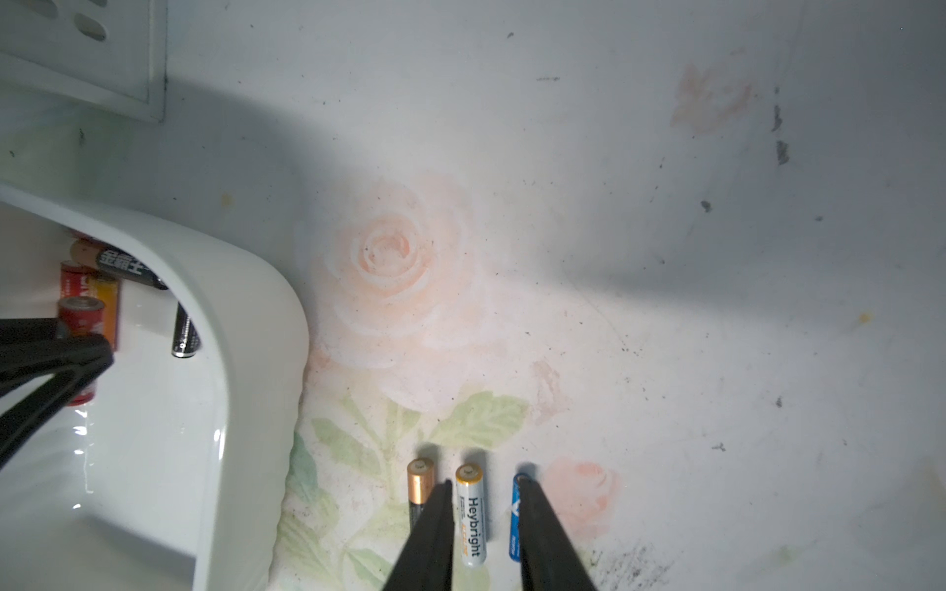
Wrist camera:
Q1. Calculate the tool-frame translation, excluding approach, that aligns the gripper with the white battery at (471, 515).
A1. 3 mm to the left, then 79 mm down.

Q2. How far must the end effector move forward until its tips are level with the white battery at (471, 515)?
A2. 44 mm.

